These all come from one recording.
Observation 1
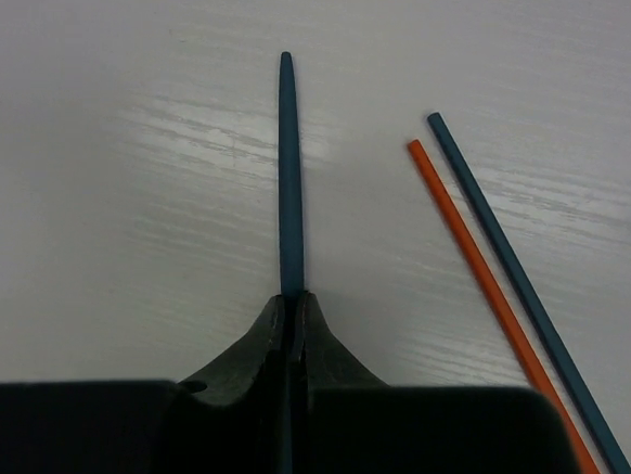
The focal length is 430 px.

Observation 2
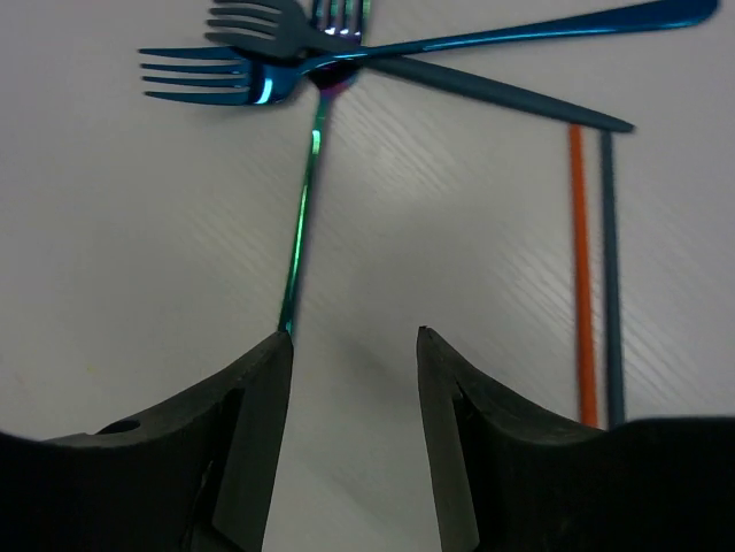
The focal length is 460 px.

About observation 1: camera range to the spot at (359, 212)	0.145 metres
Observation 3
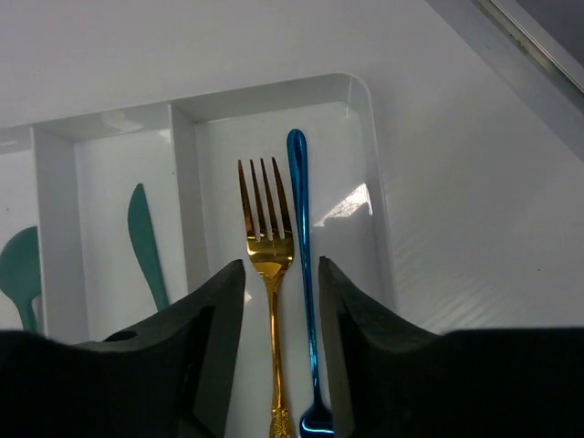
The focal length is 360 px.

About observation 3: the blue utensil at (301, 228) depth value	0.206 metres
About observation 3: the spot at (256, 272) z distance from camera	0.208 metres
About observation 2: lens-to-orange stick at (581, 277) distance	0.183 metres
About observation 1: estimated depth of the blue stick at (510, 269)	0.143 metres
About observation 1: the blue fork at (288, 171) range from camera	0.142 metres
